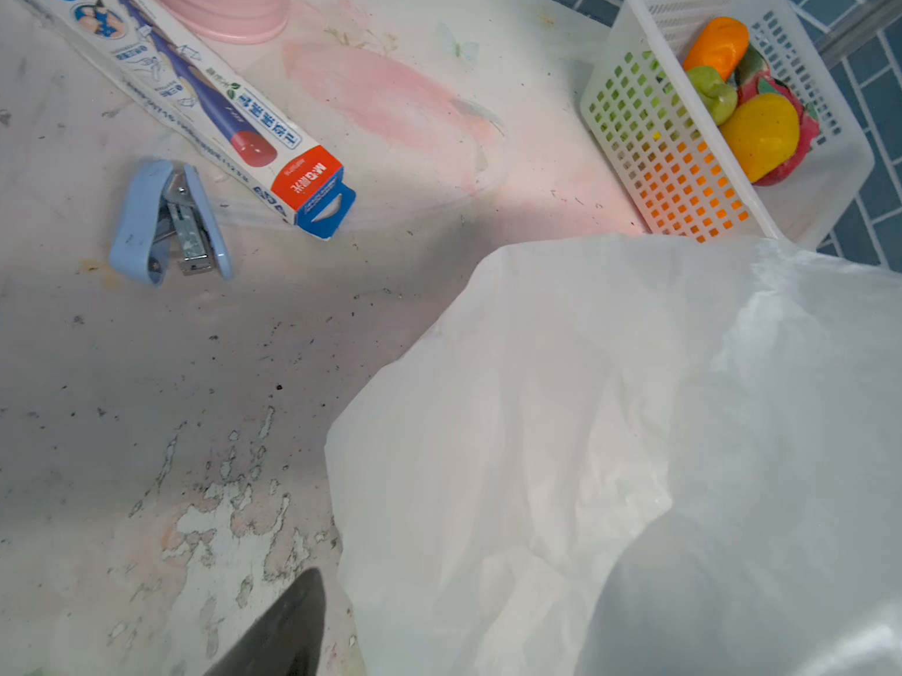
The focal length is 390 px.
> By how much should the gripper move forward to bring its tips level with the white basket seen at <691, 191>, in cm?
Looks like 30.4 centimeters.
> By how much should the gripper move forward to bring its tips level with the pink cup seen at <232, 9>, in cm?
Looks like 24.4 centimeters.
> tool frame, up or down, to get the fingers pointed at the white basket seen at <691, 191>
The gripper should go up.
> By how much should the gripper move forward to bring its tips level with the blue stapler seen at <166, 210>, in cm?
Looks like 15.3 centimeters.
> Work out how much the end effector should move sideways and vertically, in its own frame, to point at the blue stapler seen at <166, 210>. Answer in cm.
It's 15.8 centimeters left and 5.7 centimeters up in the gripper's frame.
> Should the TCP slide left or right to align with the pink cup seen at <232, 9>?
The answer is left.
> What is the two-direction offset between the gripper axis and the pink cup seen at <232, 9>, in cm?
The in-plane displacement from the gripper axis to the pink cup seen at <232, 9> amounts to 14.5 centimeters left and 15.6 centimeters up.
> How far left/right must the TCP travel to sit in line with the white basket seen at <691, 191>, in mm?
198 millimeters right, roughly.
